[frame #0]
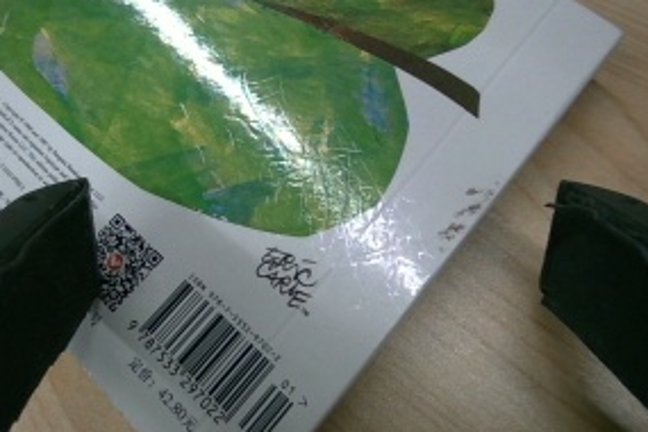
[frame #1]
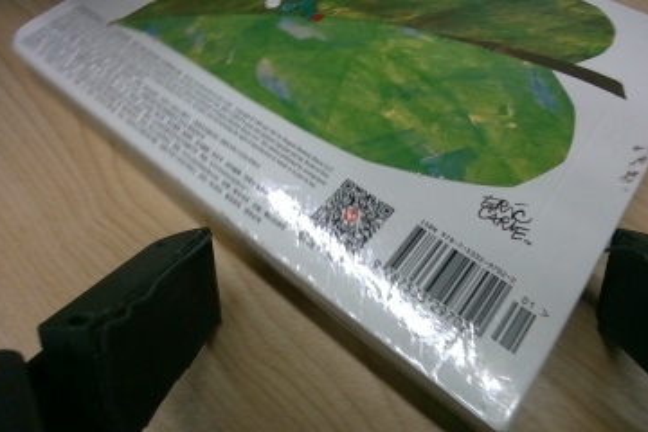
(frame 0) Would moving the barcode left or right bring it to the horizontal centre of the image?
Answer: Right.
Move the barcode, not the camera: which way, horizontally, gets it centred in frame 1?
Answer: Left.
